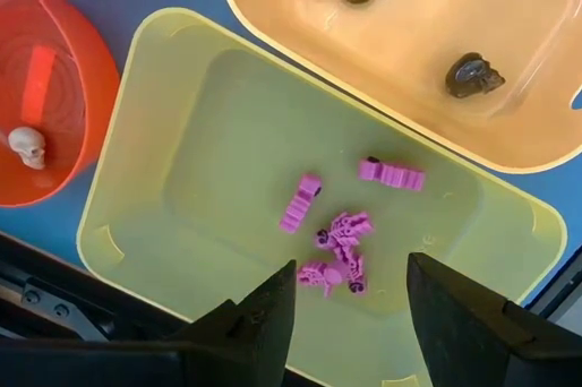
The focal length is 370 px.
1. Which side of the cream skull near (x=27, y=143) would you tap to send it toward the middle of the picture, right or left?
Left.
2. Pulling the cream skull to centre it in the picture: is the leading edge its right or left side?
Right.
